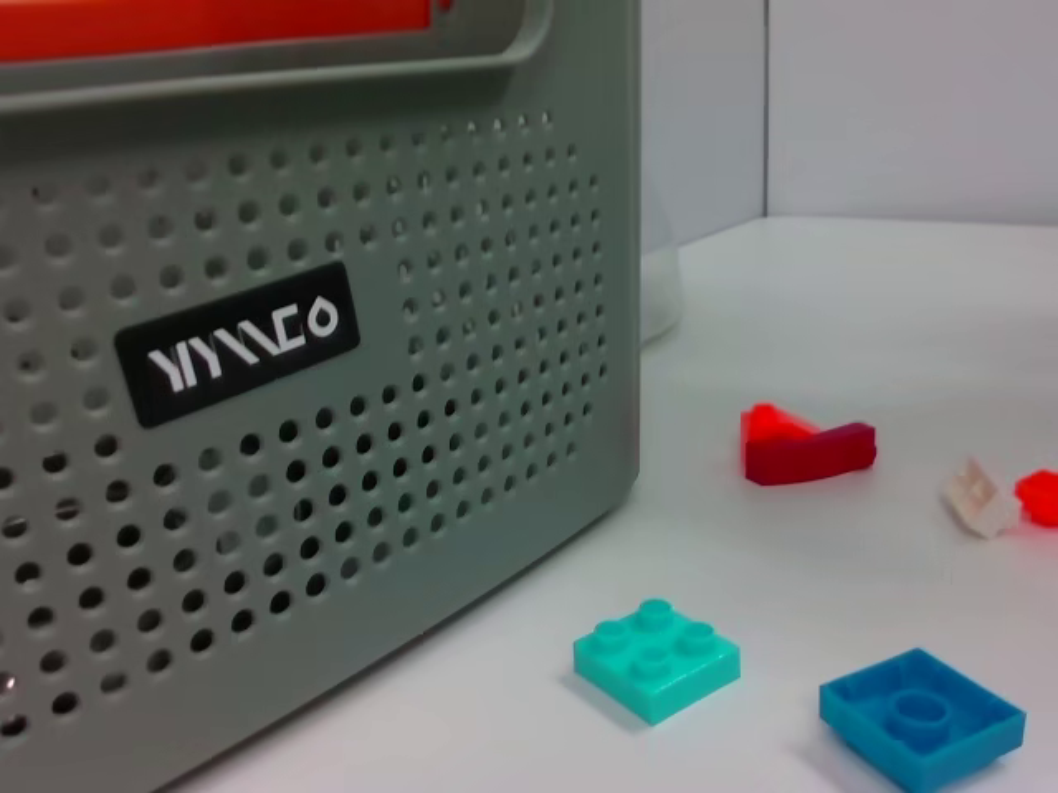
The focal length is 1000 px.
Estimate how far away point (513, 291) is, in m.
0.286
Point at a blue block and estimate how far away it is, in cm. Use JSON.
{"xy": [921, 721], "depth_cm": 22.9}
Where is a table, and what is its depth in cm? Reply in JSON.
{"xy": [893, 316], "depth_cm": 57.3}
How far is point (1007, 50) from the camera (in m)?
0.752
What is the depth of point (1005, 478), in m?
0.367
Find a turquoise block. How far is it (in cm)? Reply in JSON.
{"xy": [657, 656], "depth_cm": 26.0}
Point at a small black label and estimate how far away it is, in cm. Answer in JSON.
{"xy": [237, 342], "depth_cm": 22.2}
